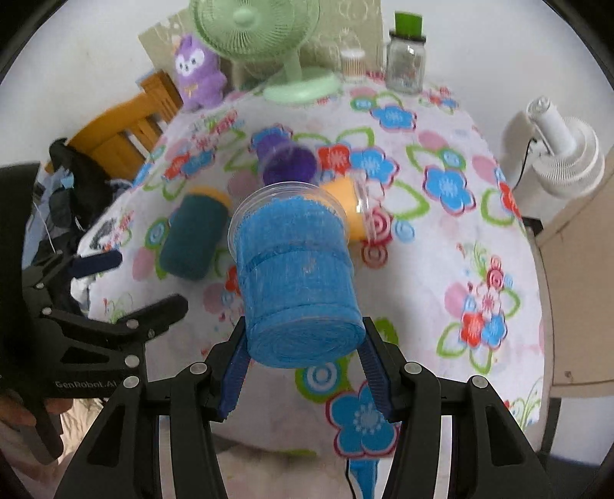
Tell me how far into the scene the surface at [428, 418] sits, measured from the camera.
48 mm
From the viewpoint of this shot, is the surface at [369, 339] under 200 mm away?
yes
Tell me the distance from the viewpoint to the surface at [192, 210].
254 mm
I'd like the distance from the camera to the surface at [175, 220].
258 mm
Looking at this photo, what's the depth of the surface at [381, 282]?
240 mm
